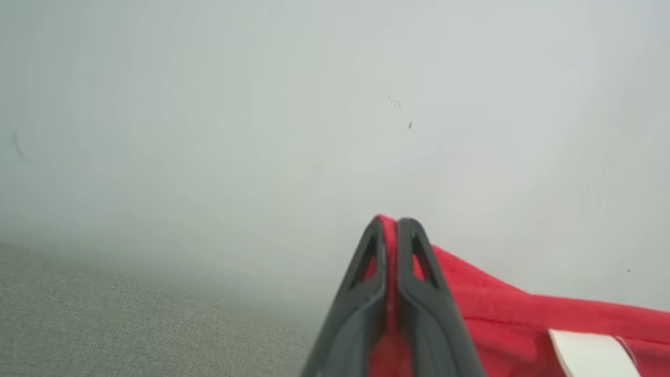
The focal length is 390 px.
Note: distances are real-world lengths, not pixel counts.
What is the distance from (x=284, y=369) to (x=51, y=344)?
0.596ft

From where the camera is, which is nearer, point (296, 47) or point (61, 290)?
point (61, 290)

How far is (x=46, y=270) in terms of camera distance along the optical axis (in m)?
0.362

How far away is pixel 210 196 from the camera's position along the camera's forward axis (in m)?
0.476

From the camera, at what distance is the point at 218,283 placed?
1.713 ft

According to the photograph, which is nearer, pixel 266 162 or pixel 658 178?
pixel 266 162

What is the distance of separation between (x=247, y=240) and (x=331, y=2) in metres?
0.291

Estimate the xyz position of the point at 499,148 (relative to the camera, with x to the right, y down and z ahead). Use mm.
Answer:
(208, -50, 478)

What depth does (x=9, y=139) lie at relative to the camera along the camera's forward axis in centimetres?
41.3

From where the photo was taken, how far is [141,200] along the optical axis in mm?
464

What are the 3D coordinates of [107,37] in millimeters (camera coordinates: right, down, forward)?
(-212, -140, 397)

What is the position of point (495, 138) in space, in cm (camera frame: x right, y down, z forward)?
(20.0, -6.3, 47.3)

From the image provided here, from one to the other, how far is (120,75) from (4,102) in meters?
0.108

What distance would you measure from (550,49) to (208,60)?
38.2cm

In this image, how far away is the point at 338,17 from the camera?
413 millimetres

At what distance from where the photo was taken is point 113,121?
16.80 inches

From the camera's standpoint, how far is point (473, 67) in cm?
44.1

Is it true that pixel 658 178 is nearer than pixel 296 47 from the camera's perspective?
No

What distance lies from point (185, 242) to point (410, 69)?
336 millimetres

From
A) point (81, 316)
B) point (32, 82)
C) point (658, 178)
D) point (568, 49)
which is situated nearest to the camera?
point (81, 316)

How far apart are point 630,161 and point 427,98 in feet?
1.059

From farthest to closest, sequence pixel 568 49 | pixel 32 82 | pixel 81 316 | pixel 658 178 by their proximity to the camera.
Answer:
pixel 658 178
pixel 568 49
pixel 32 82
pixel 81 316

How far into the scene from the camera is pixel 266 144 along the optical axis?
18.08 inches
